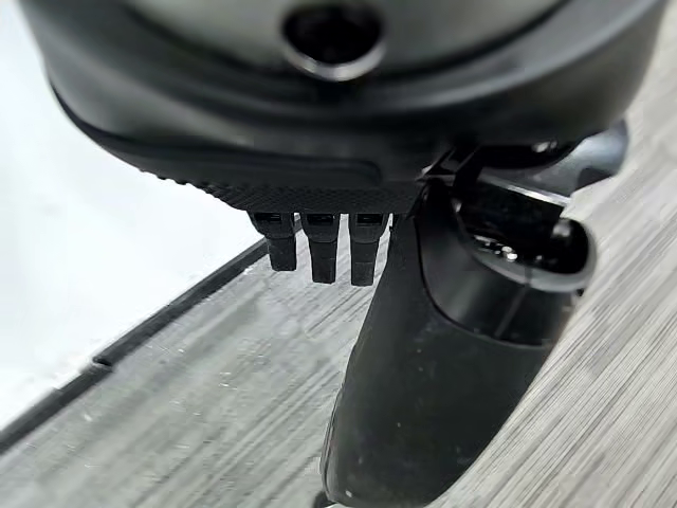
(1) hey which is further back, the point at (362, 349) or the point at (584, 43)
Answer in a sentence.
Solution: Depth comparison of the point at (362, 349) and the point at (584, 43): the farther is the point at (362, 349).
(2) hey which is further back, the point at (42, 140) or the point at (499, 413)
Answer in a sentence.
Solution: Depth comparison of the point at (42, 140) and the point at (499, 413): the farther is the point at (42, 140).
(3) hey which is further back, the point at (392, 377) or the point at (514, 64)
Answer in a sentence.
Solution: Depth comparison of the point at (392, 377) and the point at (514, 64): the farther is the point at (392, 377).
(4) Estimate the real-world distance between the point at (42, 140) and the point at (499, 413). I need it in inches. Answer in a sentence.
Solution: From the point at (42, 140) to the point at (499, 413) it is 14.9 inches.
